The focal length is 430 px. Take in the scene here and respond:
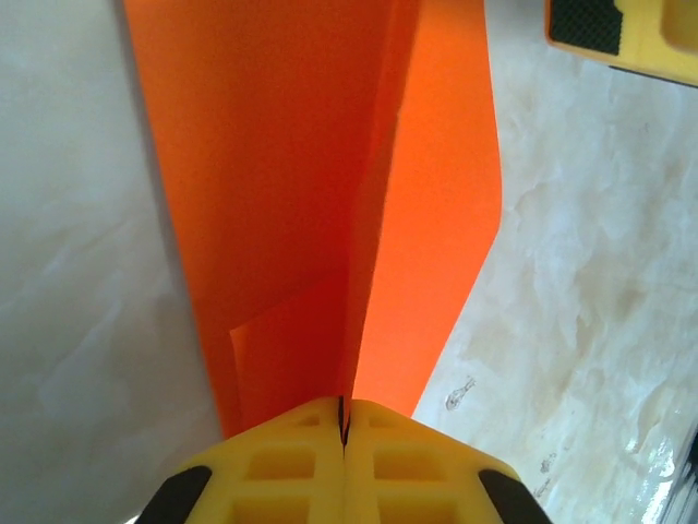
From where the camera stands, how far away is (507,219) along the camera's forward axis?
140mm

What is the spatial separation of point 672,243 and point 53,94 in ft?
0.88

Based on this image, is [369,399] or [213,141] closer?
[213,141]

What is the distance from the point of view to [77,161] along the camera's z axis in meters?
0.07

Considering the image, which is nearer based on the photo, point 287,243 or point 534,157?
point 287,243

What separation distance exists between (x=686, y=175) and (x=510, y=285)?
153mm

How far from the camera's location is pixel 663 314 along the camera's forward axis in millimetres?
226

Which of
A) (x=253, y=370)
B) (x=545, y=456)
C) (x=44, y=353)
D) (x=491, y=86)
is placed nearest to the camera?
(x=44, y=353)

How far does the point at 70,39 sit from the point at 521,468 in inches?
7.38

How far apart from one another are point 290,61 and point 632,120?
163mm

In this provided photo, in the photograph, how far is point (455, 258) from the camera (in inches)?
5.03

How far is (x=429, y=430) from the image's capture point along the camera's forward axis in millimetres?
76

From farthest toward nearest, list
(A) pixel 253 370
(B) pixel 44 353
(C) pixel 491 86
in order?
(C) pixel 491 86, (A) pixel 253 370, (B) pixel 44 353

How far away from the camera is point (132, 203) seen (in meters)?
0.08

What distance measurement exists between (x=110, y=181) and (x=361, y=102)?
0.06m

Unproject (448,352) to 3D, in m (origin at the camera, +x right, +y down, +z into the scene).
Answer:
(0.033, 0.027, 0.132)

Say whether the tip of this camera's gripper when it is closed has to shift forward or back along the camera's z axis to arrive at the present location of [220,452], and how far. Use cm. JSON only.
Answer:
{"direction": "back", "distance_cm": 2.6}

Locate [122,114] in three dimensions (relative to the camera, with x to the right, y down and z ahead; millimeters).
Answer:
(-39, -27, 75)

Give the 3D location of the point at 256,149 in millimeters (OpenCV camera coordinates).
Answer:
(-18, -24, 90)

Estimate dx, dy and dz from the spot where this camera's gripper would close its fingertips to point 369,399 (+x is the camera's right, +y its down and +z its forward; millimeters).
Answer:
(6, 1, 21)

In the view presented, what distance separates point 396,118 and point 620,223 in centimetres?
13.3

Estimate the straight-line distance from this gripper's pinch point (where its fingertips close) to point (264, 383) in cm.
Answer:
2.0

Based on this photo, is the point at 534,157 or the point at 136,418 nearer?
the point at 136,418

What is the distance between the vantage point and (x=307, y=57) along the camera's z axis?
3.67 inches

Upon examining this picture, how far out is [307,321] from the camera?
0.10 meters

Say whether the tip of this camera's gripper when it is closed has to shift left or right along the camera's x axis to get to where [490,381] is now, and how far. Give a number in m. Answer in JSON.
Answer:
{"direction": "right", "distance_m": 0.050}

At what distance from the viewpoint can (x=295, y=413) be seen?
8.2 cm
